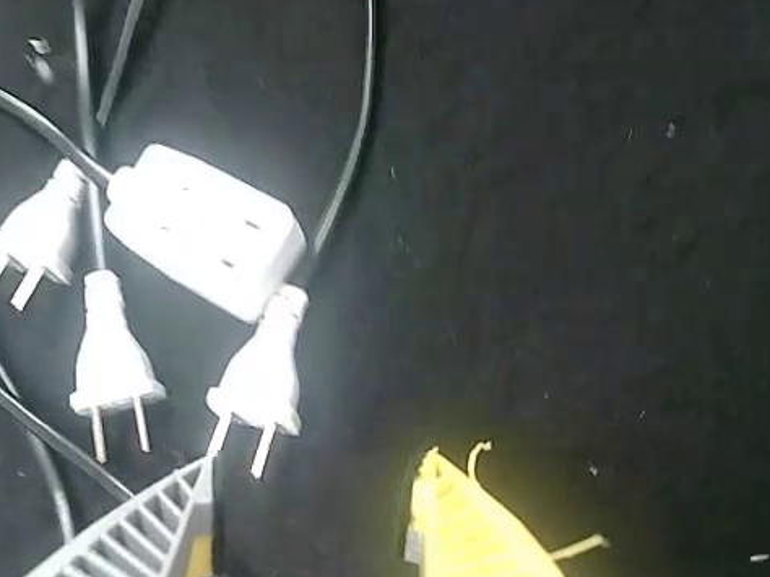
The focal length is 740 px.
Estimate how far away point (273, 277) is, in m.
0.195
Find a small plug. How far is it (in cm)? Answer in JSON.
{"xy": [116, 379], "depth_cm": 19.9}
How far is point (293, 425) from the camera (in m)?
0.189
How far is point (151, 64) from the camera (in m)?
0.232
